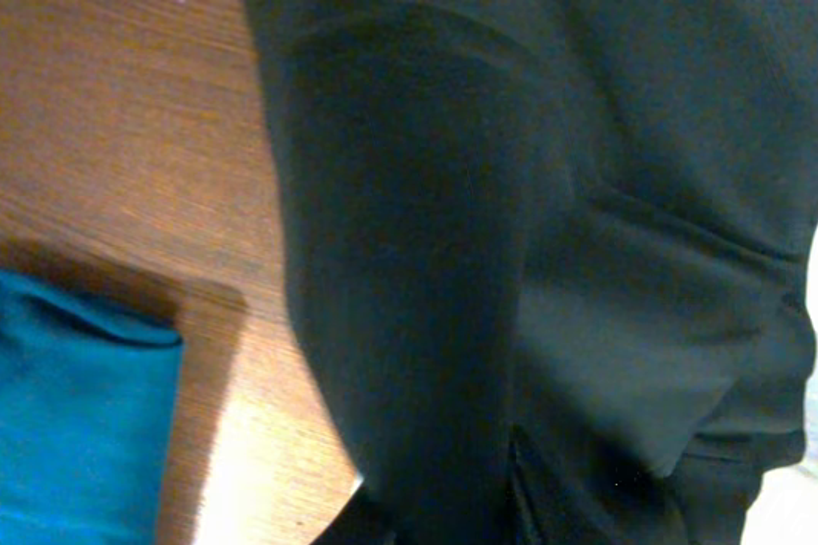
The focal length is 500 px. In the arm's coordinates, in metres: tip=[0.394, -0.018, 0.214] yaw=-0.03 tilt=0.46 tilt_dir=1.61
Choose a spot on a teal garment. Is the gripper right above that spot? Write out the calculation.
Teal garment: pixel (77, 358)
Where the gripper would land: (479, 329)
Offset right in the image ≈ -0.230 m
Offset up in the image ≈ -0.015 m
Image right, in the arm's axes = (cos(yaw), sin(yaw)) = (cos(-0.03), sin(-0.03)) = (1.000, -0.030)
Image up, in the arm's axes = (-sin(yaw), cos(yaw)) = (0.030, 1.000)
Move = offset right * image right + offset up * image up = -0.230 * (1.000, -0.030) + (-0.015) * (0.030, 1.000) = (-0.230, -0.008) m
Target = tip + move = (0.394, -0.018) + (-0.230, -0.008) = (0.164, -0.026) m
Length of the move = sqrt((-0.230)^2 + (-0.008)^2) = 0.230 m
Lined up (within 0.02 m)? 0.230 >= 0.02, so no
